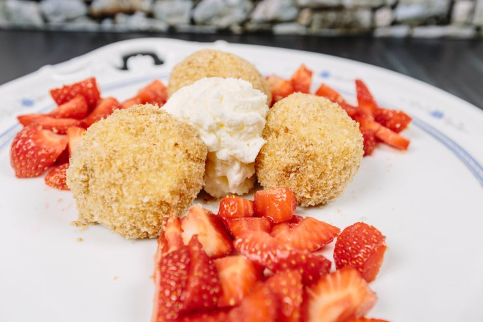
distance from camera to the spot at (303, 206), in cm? 29.9 cm
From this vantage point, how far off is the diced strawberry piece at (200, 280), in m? 0.235 m
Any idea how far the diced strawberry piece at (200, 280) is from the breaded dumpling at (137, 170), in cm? 5.6 cm
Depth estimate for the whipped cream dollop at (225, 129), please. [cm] 29.0 cm
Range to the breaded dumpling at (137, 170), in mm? 269 mm
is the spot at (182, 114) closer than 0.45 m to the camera Yes
